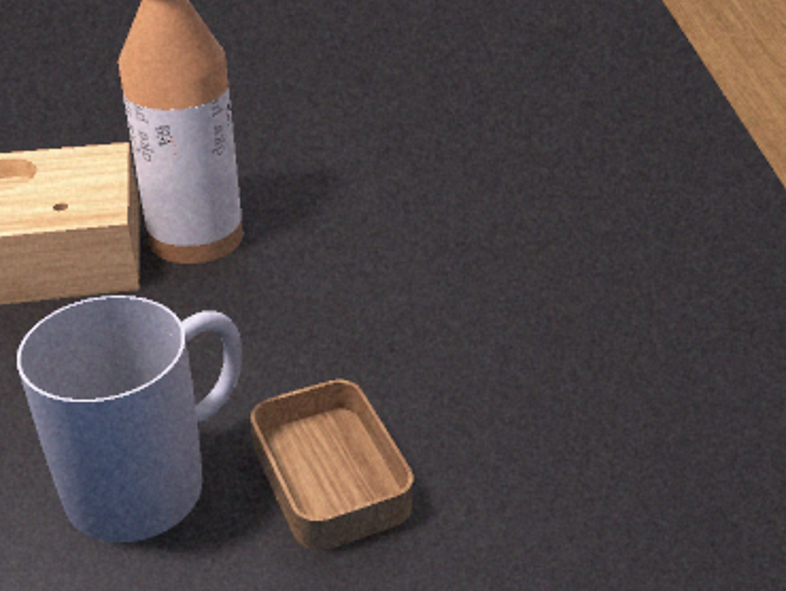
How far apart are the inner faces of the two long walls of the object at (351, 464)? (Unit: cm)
6.0
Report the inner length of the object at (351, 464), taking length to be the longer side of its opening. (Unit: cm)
8.8
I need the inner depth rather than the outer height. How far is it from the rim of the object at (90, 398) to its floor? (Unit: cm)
9.7
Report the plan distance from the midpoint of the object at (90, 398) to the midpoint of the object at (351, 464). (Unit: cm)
10.5
